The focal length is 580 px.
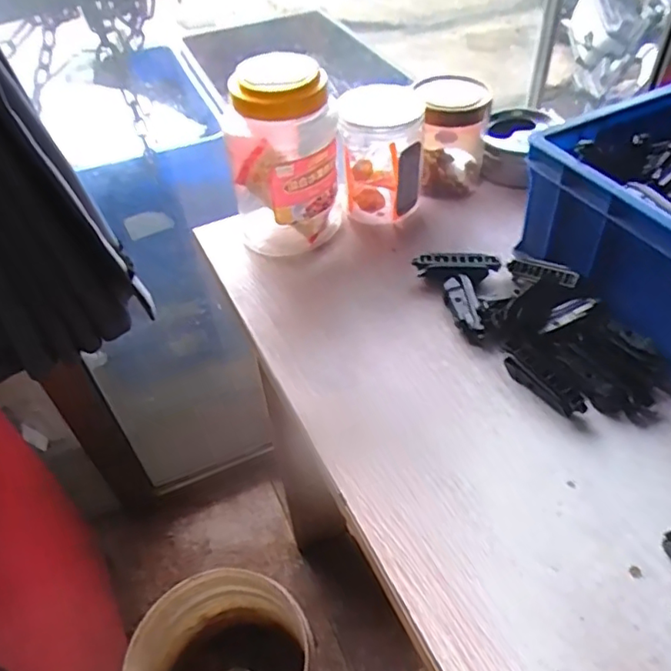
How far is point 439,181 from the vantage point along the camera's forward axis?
0.626 m

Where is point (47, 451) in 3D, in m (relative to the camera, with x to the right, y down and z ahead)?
(-0.644, 0.259, 1.290)

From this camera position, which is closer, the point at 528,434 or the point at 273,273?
the point at 528,434

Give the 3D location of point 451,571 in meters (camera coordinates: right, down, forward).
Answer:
(0.074, 0.151, 0.370)

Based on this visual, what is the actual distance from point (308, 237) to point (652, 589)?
0.410m

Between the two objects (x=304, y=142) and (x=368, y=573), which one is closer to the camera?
(x=304, y=142)

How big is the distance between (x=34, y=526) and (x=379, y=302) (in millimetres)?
769

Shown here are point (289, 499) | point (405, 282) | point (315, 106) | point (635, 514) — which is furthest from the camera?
point (289, 499)

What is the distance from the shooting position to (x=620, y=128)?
48.9cm

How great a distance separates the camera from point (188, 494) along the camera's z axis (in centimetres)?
123.6

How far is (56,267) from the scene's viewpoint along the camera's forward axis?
627mm

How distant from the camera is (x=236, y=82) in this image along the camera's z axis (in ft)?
1.619

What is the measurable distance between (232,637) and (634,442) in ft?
2.734

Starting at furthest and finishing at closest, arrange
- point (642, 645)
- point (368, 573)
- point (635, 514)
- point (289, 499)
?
point (289, 499), point (368, 573), point (635, 514), point (642, 645)

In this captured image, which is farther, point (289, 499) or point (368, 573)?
point (289, 499)

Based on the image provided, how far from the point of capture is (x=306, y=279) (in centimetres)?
59.3

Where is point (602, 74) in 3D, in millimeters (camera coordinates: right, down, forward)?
(889, -871, 1925)

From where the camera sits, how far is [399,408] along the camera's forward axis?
1.512ft

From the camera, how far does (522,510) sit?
394mm

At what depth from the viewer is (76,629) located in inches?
40.70

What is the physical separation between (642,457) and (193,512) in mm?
1014

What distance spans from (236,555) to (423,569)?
904 mm

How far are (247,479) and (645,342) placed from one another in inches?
37.62
